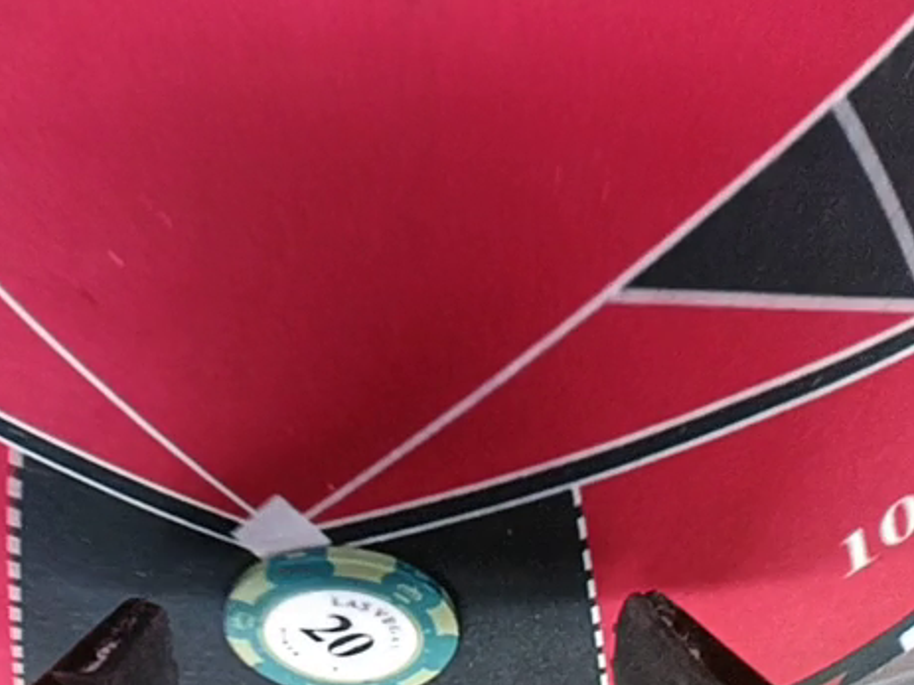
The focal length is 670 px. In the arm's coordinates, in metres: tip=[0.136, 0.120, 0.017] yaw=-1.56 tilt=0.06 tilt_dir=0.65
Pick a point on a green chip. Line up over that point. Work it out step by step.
Green chip: at (330, 620)
Spot straight below the gripper: (394, 606)
Offset right in the image ≈ -0.011 m
Offset up in the image ≈ -0.004 m
Image right, in the arm's axes = (cos(yaw), sin(yaw)) = (cos(-1.56), sin(-1.56)) = (0.011, -1.000)
Image up, in the arm's axes = (-sin(yaw), cos(yaw)) = (1.000, 0.011)
Move = offset right × image right + offset up × image up = -0.011 × (0.011, -1.000) + (-0.004) × (1.000, 0.011) = (-0.004, 0.011) m
New position = tip + move = (0.136, 0.120) + (-0.004, 0.011) = (0.132, 0.131) m
Length of the move = √((-0.004)² + 0.011²) = 0.012 m
Lined up before the move (within 0.02 m)? 0.012 < 0.02, so yes
